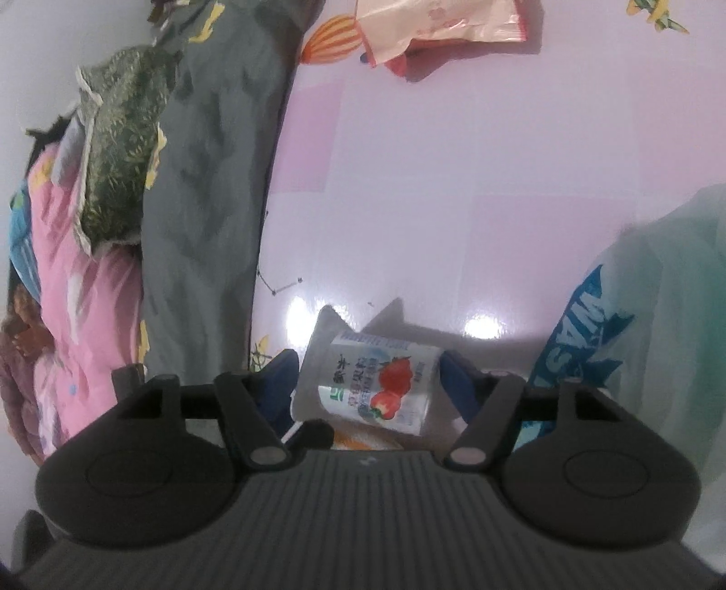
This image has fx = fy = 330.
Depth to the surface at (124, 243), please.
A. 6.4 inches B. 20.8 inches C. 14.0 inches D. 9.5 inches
C.
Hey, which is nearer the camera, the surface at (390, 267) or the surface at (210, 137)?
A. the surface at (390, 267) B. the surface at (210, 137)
A.
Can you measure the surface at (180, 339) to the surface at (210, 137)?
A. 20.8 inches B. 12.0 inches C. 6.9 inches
C.
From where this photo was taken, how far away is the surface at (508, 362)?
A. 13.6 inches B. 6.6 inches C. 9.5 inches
B.
